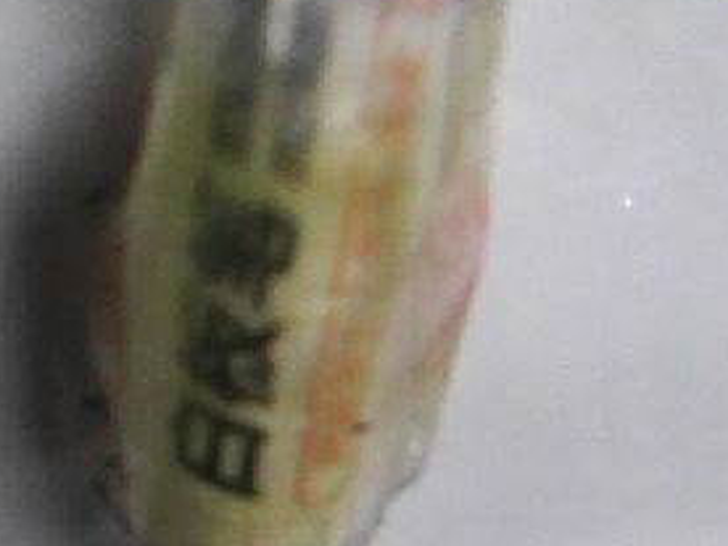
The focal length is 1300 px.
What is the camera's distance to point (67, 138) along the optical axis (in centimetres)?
9.1

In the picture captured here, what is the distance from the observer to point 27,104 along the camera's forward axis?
0.293ft

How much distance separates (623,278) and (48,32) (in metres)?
0.053

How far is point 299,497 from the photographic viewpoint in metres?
0.080

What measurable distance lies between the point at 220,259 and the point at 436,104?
0.014 m

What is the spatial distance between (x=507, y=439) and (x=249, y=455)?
4.7 cm

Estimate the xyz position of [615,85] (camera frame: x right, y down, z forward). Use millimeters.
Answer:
(19, -14, 104)

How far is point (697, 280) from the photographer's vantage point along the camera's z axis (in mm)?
117

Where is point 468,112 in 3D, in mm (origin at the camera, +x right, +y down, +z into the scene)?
(7, -11, 88)

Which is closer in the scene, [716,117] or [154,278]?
[154,278]

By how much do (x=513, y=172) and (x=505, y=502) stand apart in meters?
0.035

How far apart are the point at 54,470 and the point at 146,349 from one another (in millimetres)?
33

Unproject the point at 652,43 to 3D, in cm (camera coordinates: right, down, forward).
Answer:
(2.2, -1.7, 10.3)

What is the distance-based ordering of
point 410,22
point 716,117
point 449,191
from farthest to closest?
point 716,117 → point 449,191 → point 410,22

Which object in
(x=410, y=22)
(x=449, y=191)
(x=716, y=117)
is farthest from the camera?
(x=716, y=117)

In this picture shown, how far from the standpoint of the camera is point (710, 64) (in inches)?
4.15

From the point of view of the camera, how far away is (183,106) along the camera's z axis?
69 mm

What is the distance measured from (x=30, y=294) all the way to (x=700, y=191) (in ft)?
0.181

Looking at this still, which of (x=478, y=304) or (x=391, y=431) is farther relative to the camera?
(x=478, y=304)

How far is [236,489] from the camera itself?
0.259ft

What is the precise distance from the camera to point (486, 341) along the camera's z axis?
0.112m

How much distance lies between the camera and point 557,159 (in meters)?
0.105
